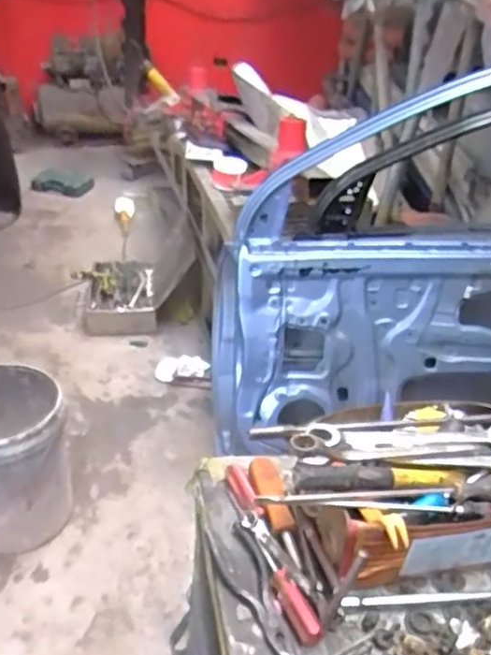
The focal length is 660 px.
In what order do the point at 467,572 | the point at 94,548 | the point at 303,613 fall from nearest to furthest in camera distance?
the point at 303,613, the point at 467,572, the point at 94,548

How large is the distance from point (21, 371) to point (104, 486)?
375 millimetres

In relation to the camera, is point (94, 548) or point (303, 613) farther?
point (94, 548)

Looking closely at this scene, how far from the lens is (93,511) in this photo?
169.4 centimetres

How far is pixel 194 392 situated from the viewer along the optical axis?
2081mm

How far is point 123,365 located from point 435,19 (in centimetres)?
139.7

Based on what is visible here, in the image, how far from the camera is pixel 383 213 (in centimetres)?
240.1

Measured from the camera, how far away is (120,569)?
1.560 metres

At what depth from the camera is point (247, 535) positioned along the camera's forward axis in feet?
2.263

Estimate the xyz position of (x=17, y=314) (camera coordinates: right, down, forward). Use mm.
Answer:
(-798, -37, 2425)

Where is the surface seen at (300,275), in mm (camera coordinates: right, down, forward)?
(135, -122, 1606)

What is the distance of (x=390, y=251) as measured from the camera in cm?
160.6

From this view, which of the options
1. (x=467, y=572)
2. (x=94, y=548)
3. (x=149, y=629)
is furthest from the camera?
(x=94, y=548)

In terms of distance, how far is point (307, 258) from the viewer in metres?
1.610

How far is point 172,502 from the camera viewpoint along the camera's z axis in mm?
1685

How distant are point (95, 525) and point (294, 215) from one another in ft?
3.280

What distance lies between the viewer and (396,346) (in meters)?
1.640

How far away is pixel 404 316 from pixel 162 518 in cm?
78.8

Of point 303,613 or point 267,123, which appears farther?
point 267,123

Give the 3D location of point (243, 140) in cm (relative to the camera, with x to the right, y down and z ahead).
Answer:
(-0.1, -64.1, 237.2)

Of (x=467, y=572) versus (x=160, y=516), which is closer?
(x=467, y=572)

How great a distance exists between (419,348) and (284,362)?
1.132 feet

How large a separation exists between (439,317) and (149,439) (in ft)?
2.888
